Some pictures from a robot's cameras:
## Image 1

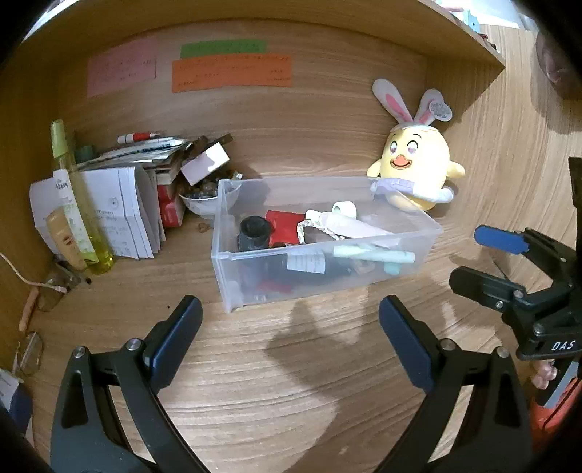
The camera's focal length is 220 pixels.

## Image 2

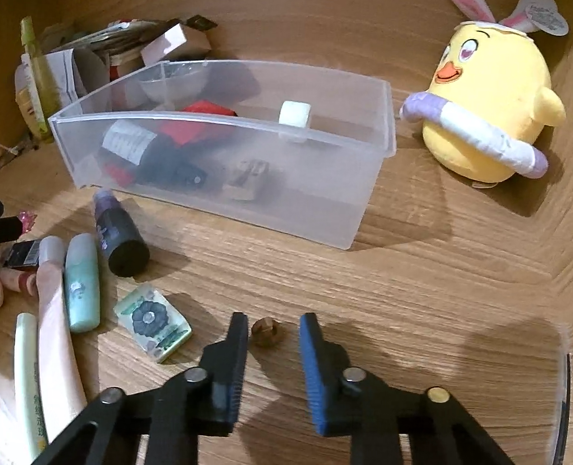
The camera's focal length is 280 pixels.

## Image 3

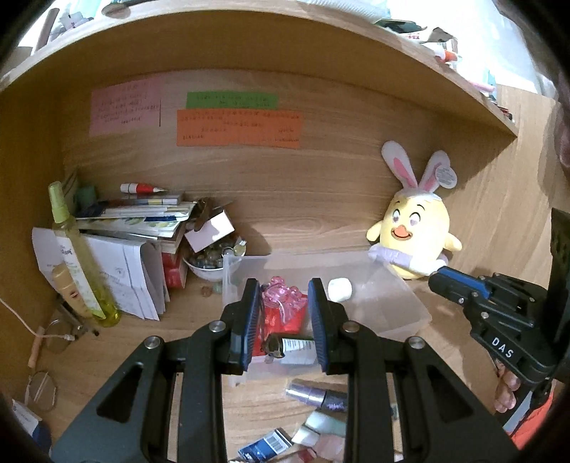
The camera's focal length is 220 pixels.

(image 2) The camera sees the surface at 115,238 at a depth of 5.3 in.
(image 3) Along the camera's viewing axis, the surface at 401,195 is 15.3 in out.
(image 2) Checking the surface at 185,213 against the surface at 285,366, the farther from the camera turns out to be the surface at 185,213.
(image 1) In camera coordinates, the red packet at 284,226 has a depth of 11.7 in.
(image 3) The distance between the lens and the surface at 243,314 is 3.3 in.
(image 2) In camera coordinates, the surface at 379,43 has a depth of 11.2 in.
